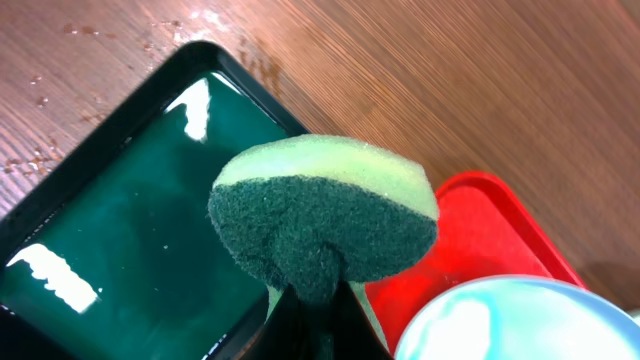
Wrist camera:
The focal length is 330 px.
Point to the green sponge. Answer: (325, 214)
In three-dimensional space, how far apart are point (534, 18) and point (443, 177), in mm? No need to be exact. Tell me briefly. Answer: The vector from point (534, 18) to point (443, 177) has a length of 197 millimeters.
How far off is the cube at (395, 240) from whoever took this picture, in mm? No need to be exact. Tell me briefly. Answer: I'd need a view that shows the cube, and this one doesn't.
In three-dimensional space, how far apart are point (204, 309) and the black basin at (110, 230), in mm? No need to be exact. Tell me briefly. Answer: The segment joining point (204, 309) and the black basin at (110, 230) has a length of 101 millimeters.
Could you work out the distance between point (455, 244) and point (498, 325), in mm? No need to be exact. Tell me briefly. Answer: Point (498, 325) lies at a distance from point (455, 244) of about 82 millimeters.
